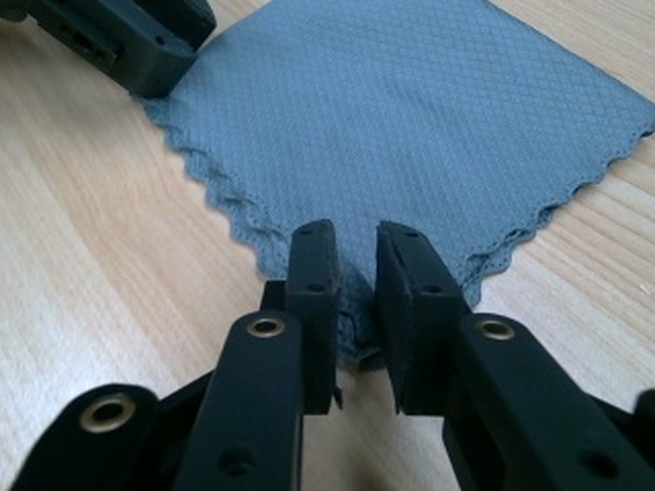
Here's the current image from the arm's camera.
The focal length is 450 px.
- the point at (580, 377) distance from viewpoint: 105 millimetres
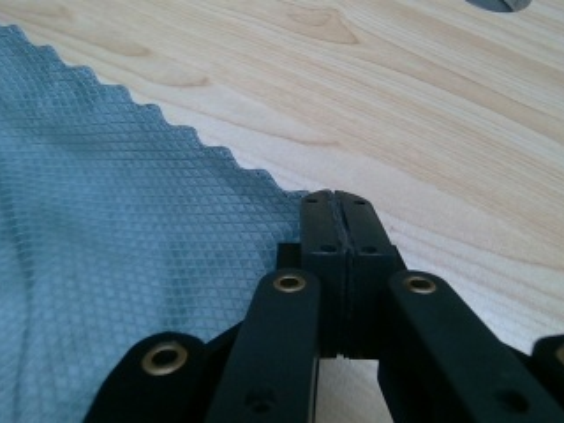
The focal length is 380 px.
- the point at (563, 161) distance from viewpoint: 159 millimetres
